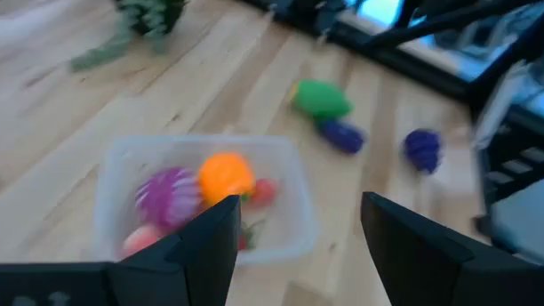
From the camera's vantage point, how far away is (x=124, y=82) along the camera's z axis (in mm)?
359

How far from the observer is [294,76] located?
463mm

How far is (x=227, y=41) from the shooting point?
0.470 metres

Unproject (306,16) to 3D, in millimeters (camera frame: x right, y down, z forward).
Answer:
(64, -255, 539)

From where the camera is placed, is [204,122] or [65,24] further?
[65,24]

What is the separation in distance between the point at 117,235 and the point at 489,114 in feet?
1.874

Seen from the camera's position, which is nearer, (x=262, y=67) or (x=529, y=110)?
(x=262, y=67)

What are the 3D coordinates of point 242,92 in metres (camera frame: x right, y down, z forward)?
(-0.042, -0.084, 0.406)

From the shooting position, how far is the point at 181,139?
10.55 inches

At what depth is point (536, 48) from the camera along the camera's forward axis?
44.9cm

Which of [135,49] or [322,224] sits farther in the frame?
[135,49]

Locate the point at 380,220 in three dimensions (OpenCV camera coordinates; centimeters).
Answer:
(3.4, 2.1, 8.9)

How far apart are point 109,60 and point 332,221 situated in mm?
345

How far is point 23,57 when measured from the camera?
1.115 ft

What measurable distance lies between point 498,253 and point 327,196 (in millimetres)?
280

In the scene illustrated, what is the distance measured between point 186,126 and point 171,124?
1.7 cm

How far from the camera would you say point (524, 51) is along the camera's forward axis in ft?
1.503

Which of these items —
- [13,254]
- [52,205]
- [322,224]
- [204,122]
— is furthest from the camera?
[204,122]

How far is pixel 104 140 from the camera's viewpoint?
0.997 feet

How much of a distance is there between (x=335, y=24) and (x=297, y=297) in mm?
484

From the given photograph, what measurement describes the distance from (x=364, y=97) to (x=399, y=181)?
0.162 meters

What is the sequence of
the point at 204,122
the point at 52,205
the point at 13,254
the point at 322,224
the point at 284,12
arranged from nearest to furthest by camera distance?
1. the point at 13,254
2. the point at 52,205
3. the point at 322,224
4. the point at 204,122
5. the point at 284,12

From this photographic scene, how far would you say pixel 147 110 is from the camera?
343mm
